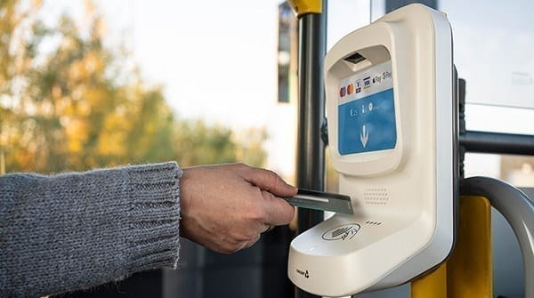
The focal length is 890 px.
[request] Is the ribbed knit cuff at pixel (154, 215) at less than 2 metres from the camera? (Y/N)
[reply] Y
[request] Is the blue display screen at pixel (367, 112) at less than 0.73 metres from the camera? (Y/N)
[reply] N
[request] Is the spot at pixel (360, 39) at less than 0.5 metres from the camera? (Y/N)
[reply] N
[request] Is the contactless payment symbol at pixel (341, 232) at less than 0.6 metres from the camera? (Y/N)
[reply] N
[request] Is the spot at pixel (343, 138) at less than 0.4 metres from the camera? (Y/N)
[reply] N
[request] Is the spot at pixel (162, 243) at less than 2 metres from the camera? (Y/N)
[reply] Y
